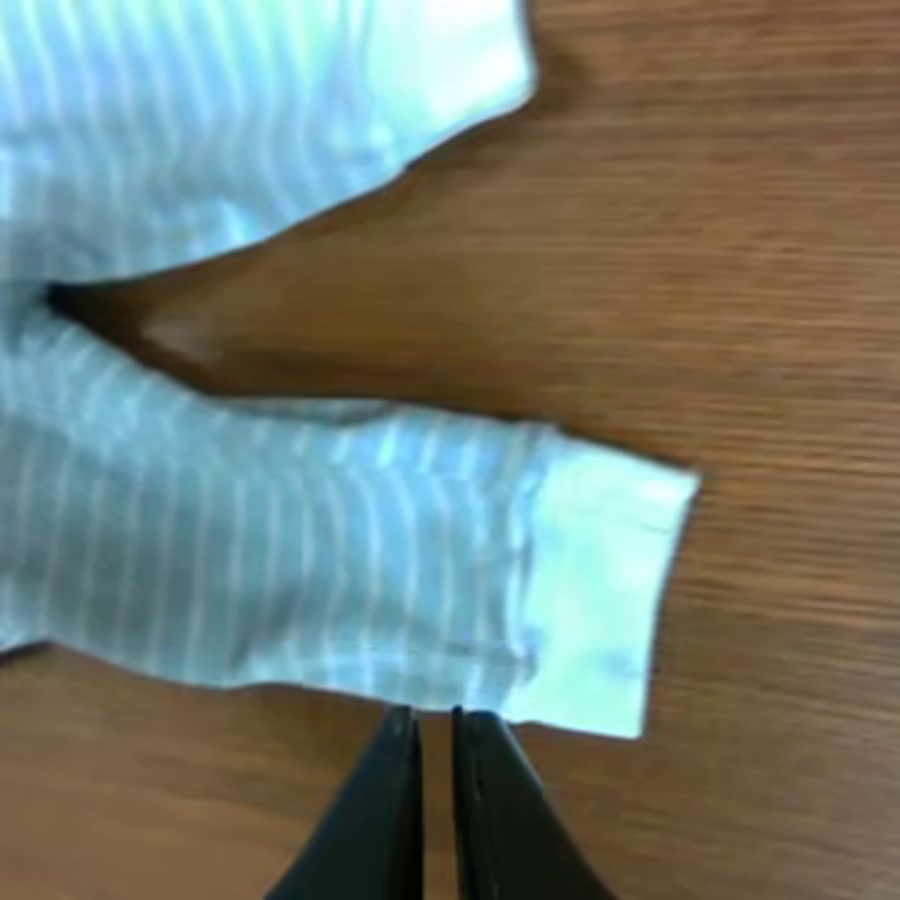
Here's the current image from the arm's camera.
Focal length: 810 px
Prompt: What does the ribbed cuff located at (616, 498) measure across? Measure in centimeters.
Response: 3.2 centimeters

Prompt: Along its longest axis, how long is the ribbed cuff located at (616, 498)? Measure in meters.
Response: Roughly 0.071 meters at its longest.

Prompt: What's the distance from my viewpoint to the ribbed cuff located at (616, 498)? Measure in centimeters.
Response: Roughly 19.2 centimeters from the viewpoint.

